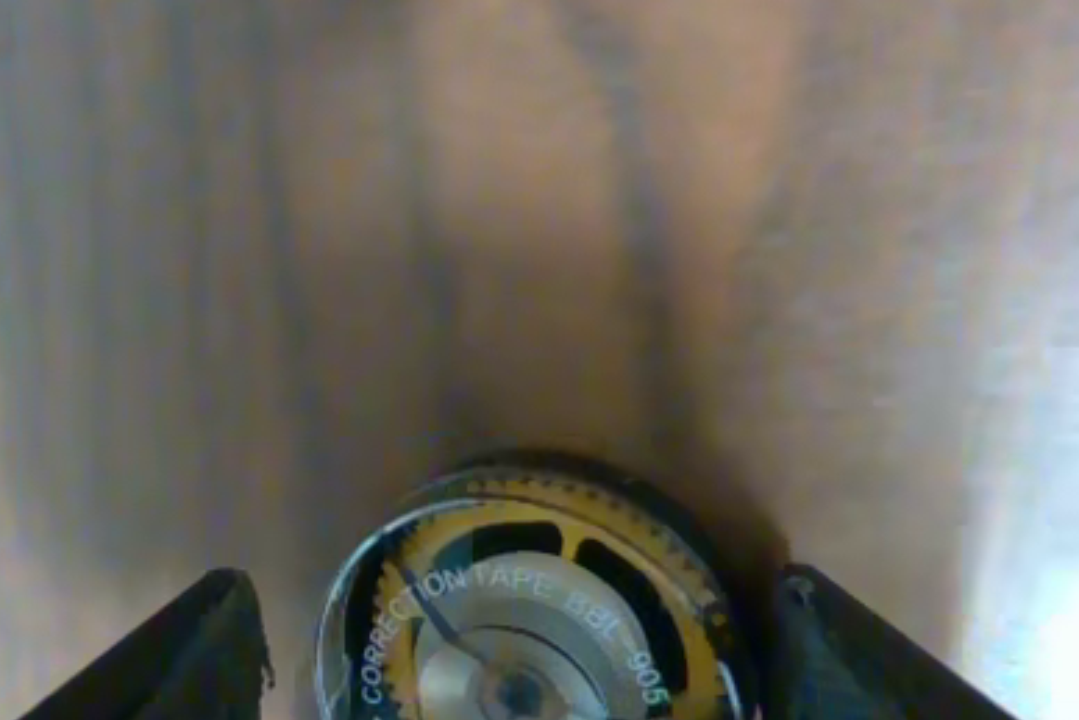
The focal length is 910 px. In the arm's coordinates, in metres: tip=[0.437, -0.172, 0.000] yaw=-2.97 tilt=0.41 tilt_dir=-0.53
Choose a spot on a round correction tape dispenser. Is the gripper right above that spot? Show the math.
Round correction tape dispenser: pixel (532, 646)
Where the gripper would land: (506, 640)
Error right in the picture ≈ 0.005 m
Error up in the picture ≈ 0.003 m
Picture right, in the arm's axes = (cos(yaw), sin(yaw)) = (cos(-2.97), sin(-2.97)) = (-0.985, -0.171)
Picture up, in the arm's axes = (-sin(yaw), cos(yaw)) = (0.171, -0.985)
Move = error right · picture right + error up · picture up = 0.005 · (-0.985, -0.171) + 0.003 · (0.171, -0.985) = (-0.004, -0.004) m
Target = tip + move = (0.437, -0.172) + (-0.004, -0.004) = (0.433, -0.176) m
Distance to move = √((-0.004)² + (-0.004)²) = 0.006 m
Lined up (within 0.02 m)? 0.006 < 0.02, so yes
